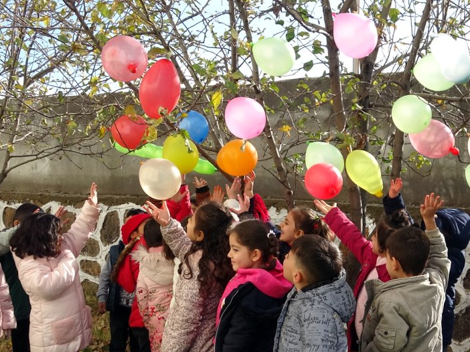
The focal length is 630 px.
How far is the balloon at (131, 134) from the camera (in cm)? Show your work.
Edges: (110, 131), (147, 131)
Actual span: about 20.4 cm
Span in pixels = 147 - 110 = 37 px
Distance from the camera = focal length * actual span / span in pixels = 630 * 20.4 / 37 = 347.4 cm
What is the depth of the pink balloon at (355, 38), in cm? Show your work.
Edges: (355, 13), (356, 59)
Actual span: about 22.1 cm
Span in pixels = sqrt((356 - 355)^2 + (59 - 13)^2) = 46 px
Distance from the camera = focal length * actual span / span in pixels = 630 * 22.1 / 46 = 302.7 cm
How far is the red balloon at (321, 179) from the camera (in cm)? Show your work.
Edges: (303, 180), (343, 180)
Actual span: about 20.1 cm
Span in pixels = 343 - 303 = 40 px
Distance from the camera = focal length * actual span / span in pixels = 630 * 20.1 / 40 = 316.6 cm
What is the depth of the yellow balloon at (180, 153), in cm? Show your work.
Edges: (165, 139), (196, 165)
Actual span: about 21.9 cm
Span in pixels = sqrt((196 - 165)^2 + (165 - 139)^2) = 40 px
Distance from the camera = focal length * actual span / span in pixels = 630 * 21.9 / 40 = 344.9 cm
